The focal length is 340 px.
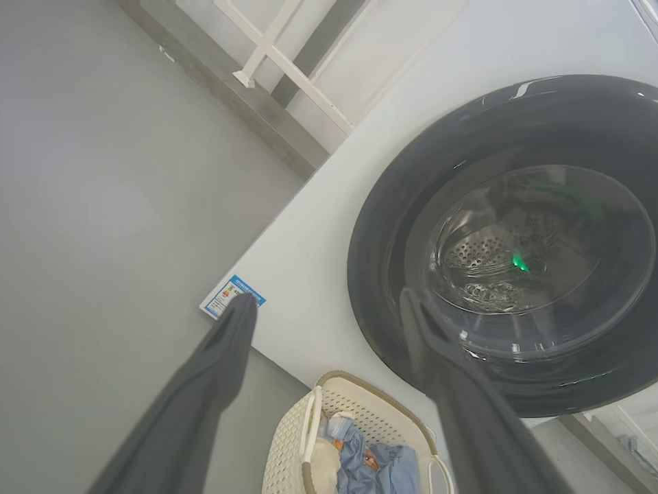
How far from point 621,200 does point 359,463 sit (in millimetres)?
541

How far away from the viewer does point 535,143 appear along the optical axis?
33.4cm

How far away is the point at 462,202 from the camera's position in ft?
1.330

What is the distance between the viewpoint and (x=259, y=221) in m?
0.835

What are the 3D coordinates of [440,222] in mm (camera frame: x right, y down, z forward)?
(137, -30, 415)

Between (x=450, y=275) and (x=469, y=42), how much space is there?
0.987 feet

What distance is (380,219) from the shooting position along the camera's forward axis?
1.278 ft

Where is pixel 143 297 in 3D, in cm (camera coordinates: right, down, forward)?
(-28.9, 7.9, 53.2)

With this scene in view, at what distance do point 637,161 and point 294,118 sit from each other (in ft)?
3.175

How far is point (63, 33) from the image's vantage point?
2.518 feet

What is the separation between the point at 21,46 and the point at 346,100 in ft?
2.580

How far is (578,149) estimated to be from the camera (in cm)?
33.5

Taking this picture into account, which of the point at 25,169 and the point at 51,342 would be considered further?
the point at 25,169

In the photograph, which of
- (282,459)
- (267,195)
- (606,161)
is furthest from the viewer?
(267,195)

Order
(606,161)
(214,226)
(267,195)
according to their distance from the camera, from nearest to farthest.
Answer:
(606,161)
(214,226)
(267,195)

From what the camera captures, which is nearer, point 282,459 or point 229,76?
point 282,459

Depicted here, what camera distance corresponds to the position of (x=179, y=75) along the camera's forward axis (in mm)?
1017

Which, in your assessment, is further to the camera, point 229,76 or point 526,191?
point 229,76

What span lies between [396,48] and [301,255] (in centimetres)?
78.0

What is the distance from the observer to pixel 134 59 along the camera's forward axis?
90.9cm

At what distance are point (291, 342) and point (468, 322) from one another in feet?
0.932

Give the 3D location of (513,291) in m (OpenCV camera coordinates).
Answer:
(0.270, 0.066, 0.491)

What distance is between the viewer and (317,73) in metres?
1.015
